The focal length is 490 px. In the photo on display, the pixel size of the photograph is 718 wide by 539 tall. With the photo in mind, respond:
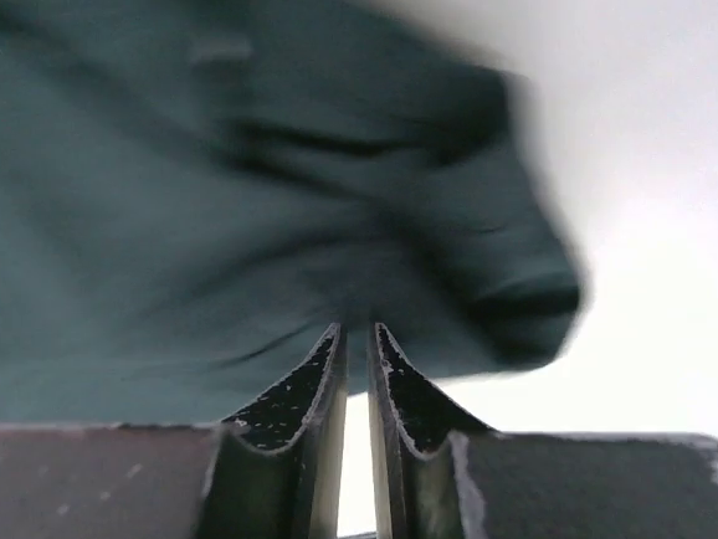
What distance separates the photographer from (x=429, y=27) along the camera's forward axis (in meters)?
0.114

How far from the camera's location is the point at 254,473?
42mm

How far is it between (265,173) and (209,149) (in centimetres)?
1.8

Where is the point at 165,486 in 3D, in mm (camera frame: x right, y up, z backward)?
(-13, -14, -32)

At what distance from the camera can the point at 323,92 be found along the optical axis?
0.409 ft

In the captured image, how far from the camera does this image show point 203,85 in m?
0.129

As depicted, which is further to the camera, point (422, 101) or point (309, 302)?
point (309, 302)

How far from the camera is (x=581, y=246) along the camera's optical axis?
0.147 meters

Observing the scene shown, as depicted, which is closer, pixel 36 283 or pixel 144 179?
pixel 144 179

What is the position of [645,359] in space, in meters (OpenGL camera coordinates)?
(0.104, -0.033, -0.174)

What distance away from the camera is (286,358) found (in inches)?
7.54

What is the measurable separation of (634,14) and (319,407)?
0.106m

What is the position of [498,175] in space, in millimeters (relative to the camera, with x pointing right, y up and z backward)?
(38, 26, -132)

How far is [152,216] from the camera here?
0.160 meters

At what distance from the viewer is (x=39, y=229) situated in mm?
171

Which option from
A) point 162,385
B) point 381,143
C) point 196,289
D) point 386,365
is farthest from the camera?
point 162,385

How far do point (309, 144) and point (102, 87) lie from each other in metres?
0.061

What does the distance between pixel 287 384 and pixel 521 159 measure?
84 millimetres

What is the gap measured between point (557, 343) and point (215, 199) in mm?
125

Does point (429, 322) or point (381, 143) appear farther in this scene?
point (429, 322)

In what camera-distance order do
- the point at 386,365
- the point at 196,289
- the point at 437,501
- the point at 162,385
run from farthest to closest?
the point at 162,385 → the point at 196,289 → the point at 386,365 → the point at 437,501

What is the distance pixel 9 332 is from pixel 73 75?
132 mm

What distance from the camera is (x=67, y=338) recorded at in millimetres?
212
